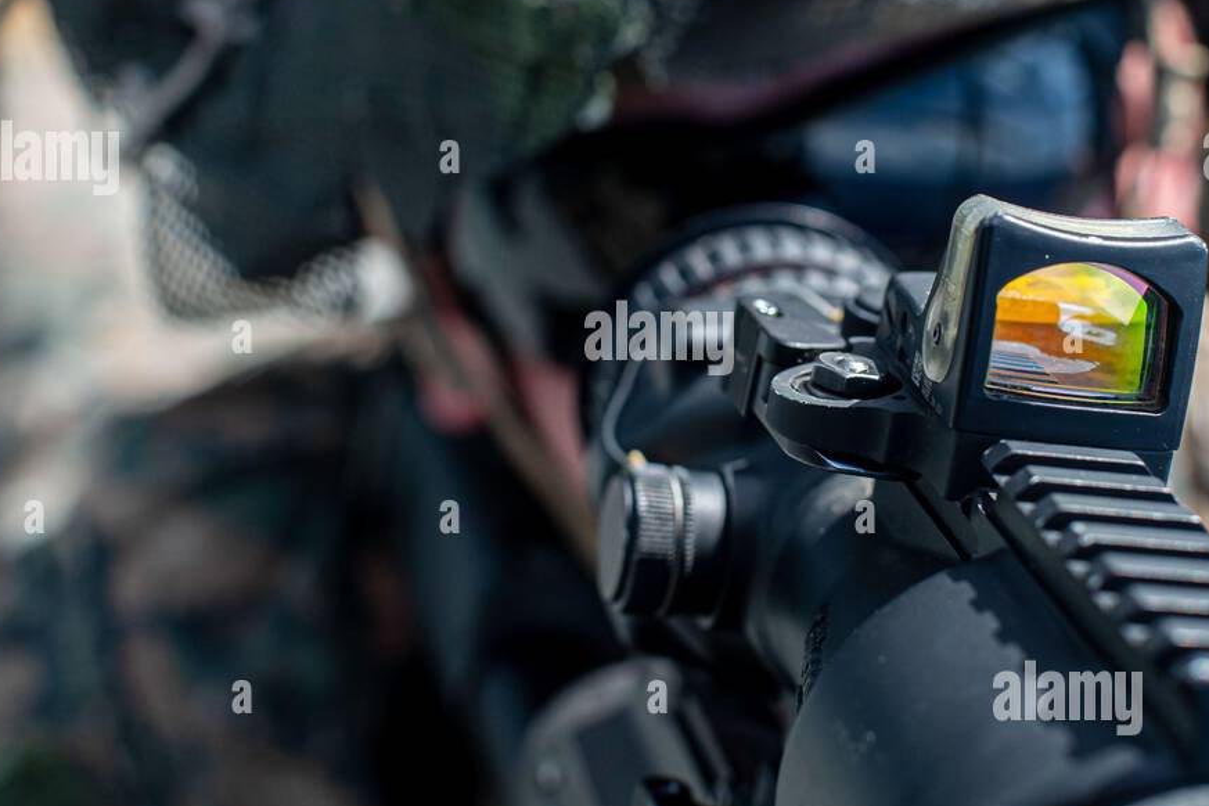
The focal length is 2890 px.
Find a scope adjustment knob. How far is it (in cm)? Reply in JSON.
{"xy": [661, 539], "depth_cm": 40.2}
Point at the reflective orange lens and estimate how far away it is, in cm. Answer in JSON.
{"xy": [1078, 335], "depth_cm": 36.4}
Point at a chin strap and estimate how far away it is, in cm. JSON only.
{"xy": [492, 388], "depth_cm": 58.5}
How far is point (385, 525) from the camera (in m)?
0.675
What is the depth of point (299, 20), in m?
0.535
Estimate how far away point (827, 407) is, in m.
0.371
